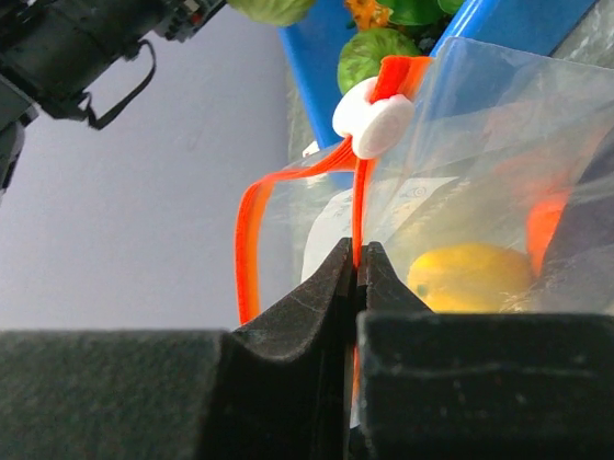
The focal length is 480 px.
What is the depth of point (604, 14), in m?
0.339
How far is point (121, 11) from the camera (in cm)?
35.3
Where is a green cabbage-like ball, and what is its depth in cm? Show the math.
Position in the image: (378, 43)
Edges: (338, 69), (405, 35)
Size in the image = sqrt((405 - 338)^2 + (69 - 35)^2) = 75 px
True size ≈ 6.3 cm
Distance = focal length * true size / size in the image = 480 * 6.3 / 75 = 40.3 cm
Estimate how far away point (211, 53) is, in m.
0.776
